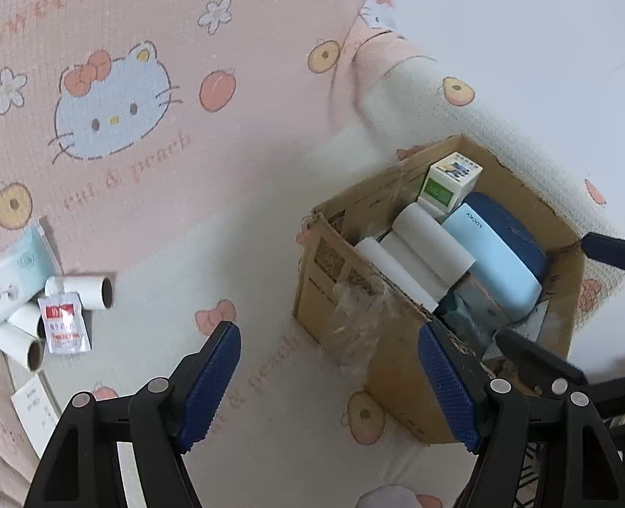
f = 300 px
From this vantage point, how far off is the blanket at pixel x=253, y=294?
It's roughly 38.2 cm from the lens.
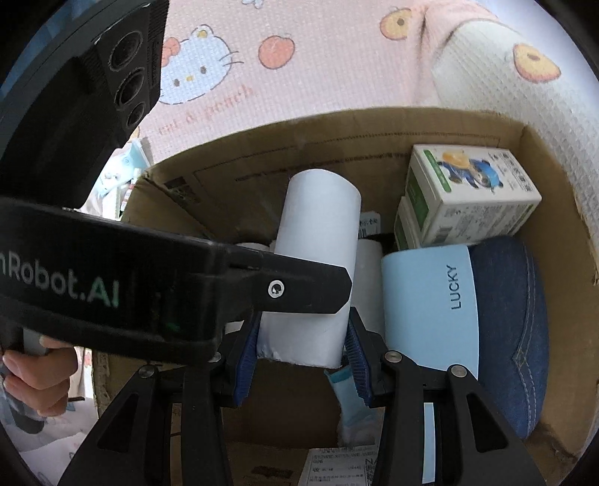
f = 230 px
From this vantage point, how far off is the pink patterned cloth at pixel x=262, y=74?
It's roughly 34.6 cm from the lens.
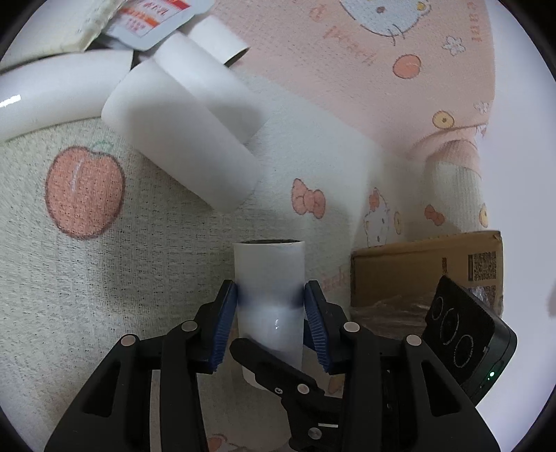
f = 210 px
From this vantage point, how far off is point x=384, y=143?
It's roughly 39.4 cm from the lens.
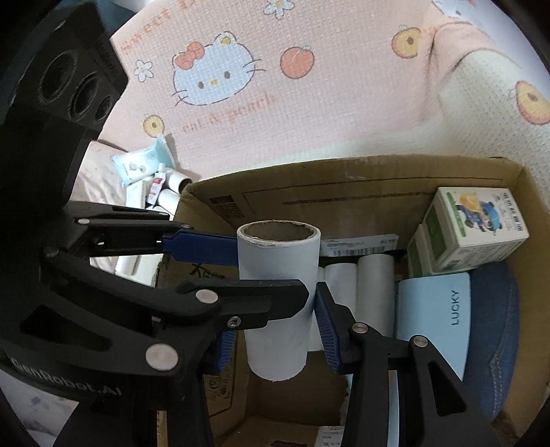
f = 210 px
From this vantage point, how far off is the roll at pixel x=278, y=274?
It's roughly 9.7 cm from the lens.
